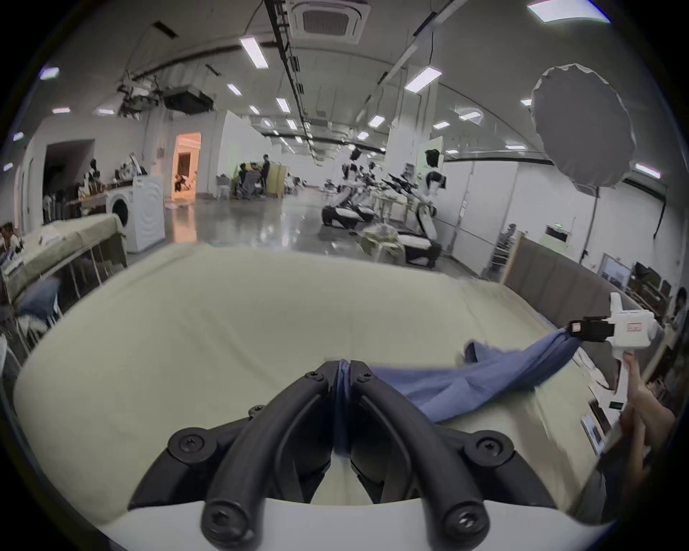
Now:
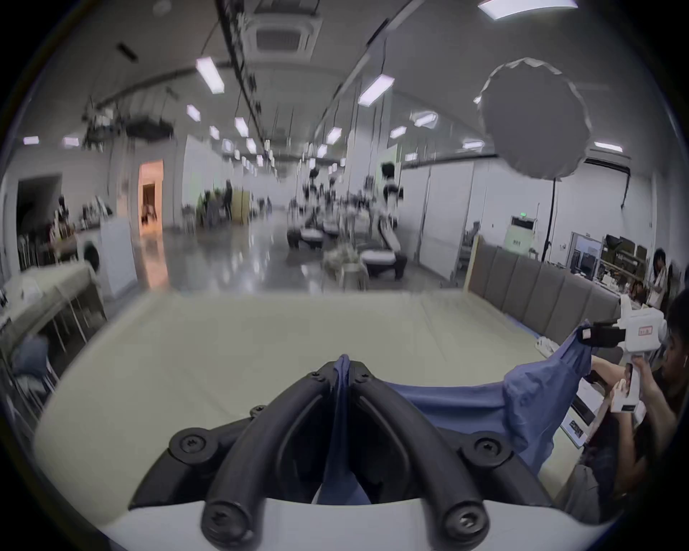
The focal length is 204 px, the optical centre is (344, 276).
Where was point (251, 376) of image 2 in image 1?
[285, 327]
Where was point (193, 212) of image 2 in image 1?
[228, 181]
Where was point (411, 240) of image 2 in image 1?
[446, 231]
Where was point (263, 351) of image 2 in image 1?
[299, 304]
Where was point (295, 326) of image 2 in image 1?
[335, 285]
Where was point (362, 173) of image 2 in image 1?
[403, 160]
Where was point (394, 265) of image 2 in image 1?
[428, 252]
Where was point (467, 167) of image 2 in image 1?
[511, 166]
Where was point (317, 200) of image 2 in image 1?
[355, 181]
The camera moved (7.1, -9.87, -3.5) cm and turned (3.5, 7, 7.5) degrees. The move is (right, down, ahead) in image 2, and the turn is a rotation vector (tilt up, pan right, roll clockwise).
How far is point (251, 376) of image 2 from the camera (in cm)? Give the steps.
Same point in image 1: (285, 327)
Lens distortion: too large to triangulate
Estimated depth ≈ 46.3 cm
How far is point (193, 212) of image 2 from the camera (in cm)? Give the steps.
Same point in image 1: (228, 181)
Lens distortion: too large to triangulate
Estimated depth ≈ 518.1 cm
